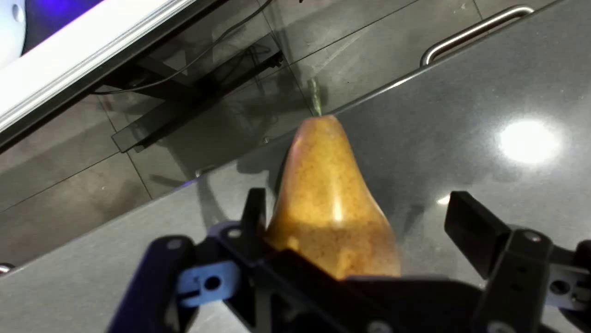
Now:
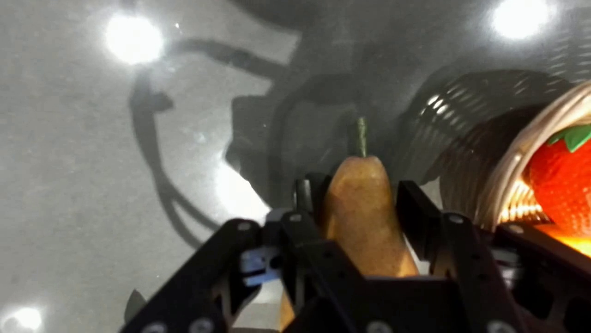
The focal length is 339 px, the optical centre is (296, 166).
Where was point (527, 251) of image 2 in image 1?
on the gripper
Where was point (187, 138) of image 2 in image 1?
out of view
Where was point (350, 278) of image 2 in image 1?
on the gripper
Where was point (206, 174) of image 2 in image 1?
out of view
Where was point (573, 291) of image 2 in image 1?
on the gripper
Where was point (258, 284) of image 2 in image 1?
on the gripper
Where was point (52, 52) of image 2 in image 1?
out of view
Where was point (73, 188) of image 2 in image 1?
out of view
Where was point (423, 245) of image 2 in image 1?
on the gripper
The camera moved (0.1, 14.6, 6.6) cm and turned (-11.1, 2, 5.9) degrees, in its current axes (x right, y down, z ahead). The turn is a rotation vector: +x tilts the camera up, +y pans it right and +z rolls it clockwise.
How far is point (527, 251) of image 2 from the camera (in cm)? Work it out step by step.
Match in image 1: it moves with the camera, so can't triangulate
Depth ≈ 11.1 cm
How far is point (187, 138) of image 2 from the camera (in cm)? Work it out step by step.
Match in image 1: out of view, so can't triangulate
Depth ≈ 17.1 cm
